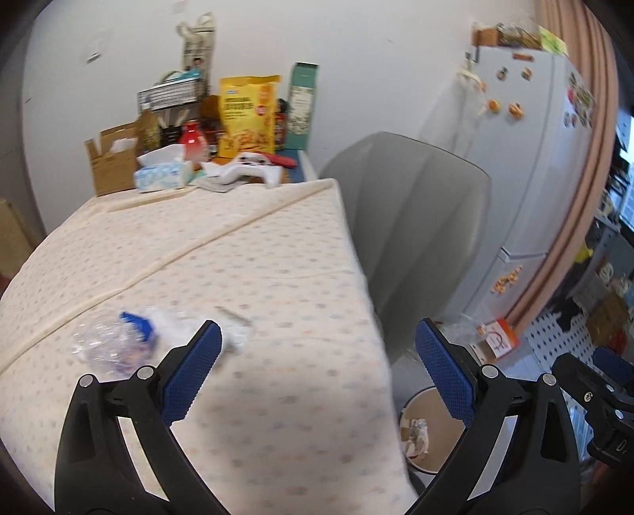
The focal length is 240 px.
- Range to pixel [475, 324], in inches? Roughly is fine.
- 33 in
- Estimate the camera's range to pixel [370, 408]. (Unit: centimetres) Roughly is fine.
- 19 cm
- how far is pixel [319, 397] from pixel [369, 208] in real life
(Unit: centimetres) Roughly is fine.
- 54 cm
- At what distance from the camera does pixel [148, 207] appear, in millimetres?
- 430 mm
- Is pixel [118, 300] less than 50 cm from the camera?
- yes
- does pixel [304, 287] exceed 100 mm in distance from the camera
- yes
